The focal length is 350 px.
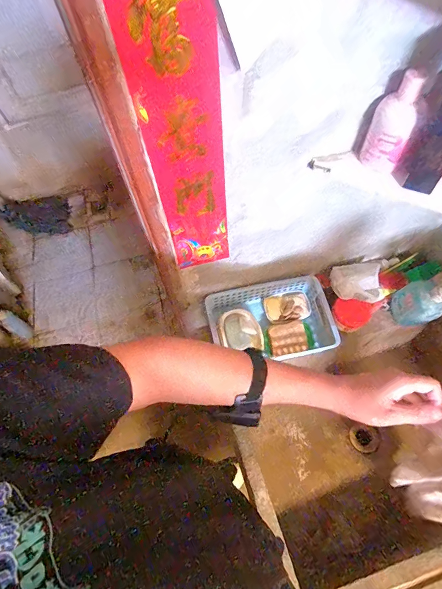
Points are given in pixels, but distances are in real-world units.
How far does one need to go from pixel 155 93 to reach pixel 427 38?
321 millimetres

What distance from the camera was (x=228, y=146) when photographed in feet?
1.524

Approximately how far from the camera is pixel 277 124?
1.500 ft

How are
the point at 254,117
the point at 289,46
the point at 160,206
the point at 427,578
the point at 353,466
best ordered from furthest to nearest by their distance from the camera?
the point at 353,466 > the point at 427,578 > the point at 160,206 > the point at 254,117 > the point at 289,46

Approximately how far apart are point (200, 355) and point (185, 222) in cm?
24.2

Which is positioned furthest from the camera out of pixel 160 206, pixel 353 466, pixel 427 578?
pixel 353 466

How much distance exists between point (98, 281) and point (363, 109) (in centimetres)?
59.4

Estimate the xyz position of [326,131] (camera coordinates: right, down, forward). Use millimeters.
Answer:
(148, -229, 487)

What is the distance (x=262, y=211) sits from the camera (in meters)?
0.592

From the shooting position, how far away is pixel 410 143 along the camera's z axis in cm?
45.0

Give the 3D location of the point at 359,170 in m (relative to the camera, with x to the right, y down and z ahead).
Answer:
(0.203, -0.181, 0.508)

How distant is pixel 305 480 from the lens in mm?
809

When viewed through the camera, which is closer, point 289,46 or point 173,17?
point 173,17

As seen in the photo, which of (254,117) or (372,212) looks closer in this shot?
(254,117)

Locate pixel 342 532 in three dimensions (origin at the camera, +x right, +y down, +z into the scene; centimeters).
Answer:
(24.6, 48.0, 70.0)

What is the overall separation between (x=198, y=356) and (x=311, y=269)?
1.557ft

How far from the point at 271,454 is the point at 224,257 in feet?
1.651

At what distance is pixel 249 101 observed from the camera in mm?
417

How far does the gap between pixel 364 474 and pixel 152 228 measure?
0.729 m

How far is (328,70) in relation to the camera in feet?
1.354

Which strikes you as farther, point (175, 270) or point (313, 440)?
point (313, 440)

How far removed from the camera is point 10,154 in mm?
564

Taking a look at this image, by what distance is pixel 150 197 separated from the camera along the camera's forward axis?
1.676 ft
